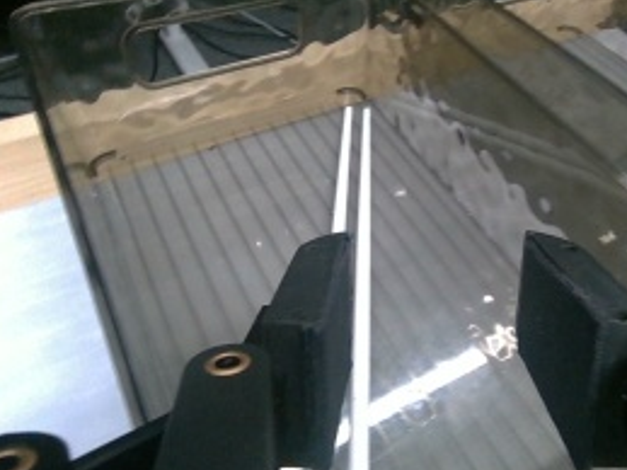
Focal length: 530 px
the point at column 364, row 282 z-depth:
0.22 meters
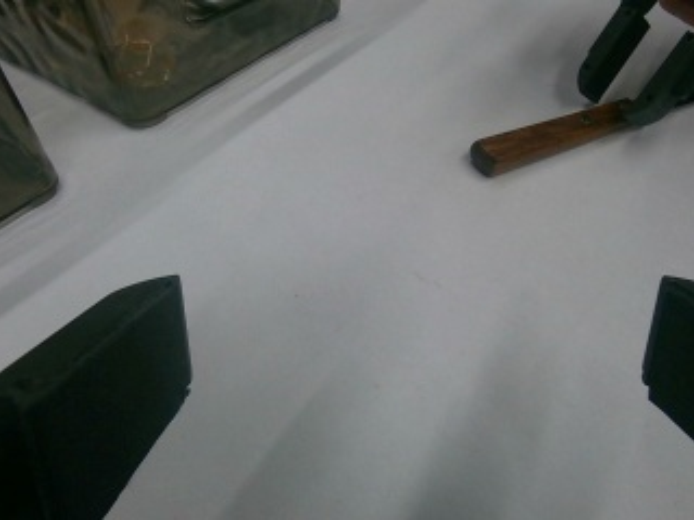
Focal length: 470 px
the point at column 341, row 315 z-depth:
0.15 meters
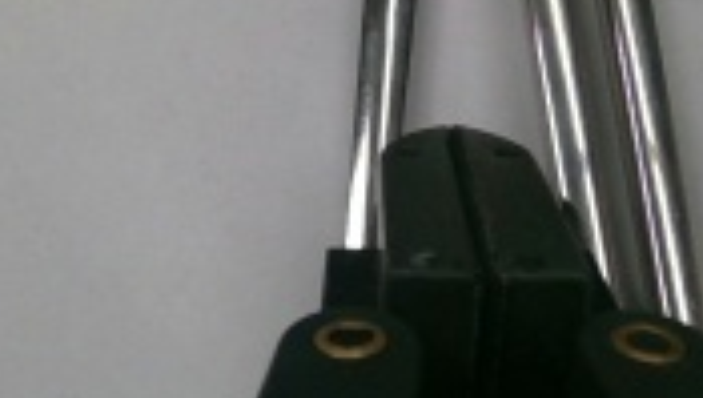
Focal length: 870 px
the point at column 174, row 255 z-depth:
0.11 meters
